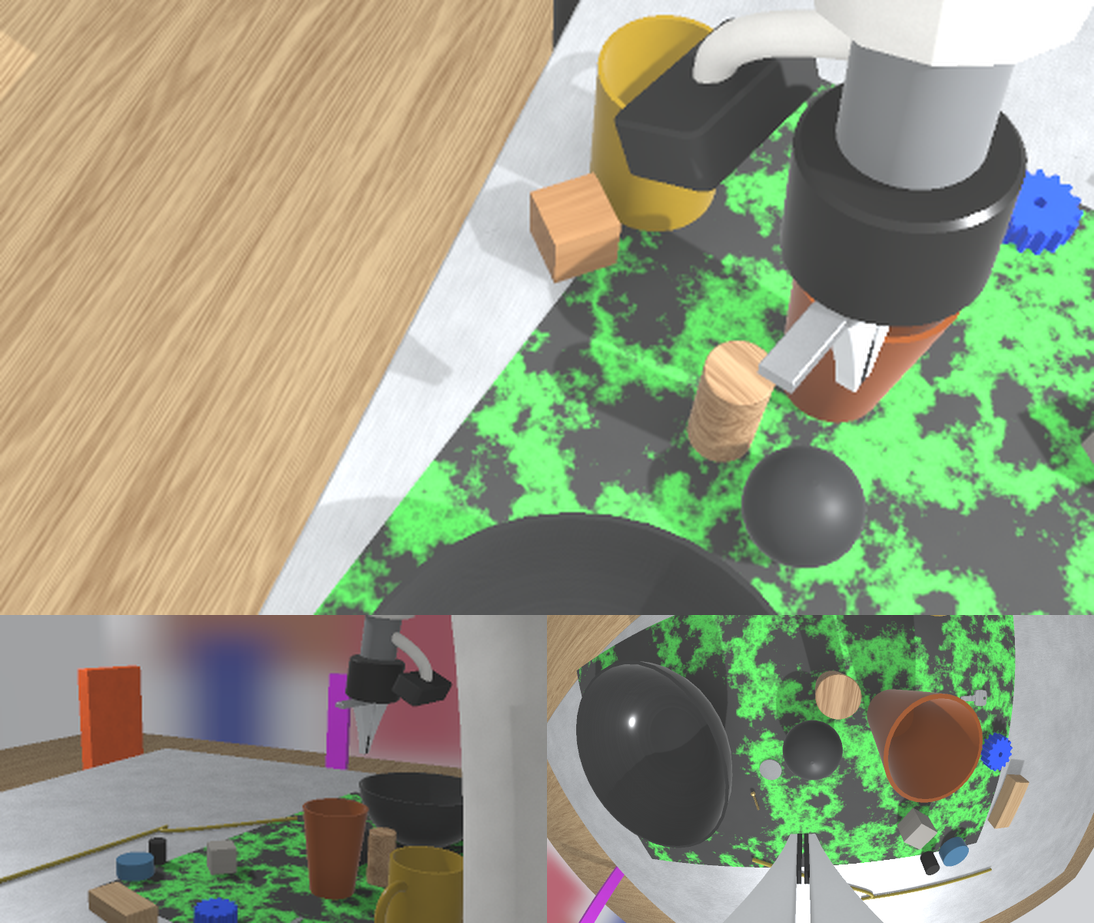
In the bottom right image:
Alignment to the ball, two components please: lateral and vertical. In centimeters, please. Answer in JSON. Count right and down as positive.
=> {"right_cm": 0.8, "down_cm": -1.9}
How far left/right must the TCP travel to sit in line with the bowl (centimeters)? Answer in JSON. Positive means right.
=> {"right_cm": -19.1}
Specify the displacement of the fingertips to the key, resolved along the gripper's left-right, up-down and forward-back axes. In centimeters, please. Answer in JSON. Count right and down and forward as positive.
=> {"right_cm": 20.0, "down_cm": -7.9, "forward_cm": 13.2}
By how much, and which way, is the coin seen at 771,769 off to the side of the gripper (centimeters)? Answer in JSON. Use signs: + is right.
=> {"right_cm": -3.6}
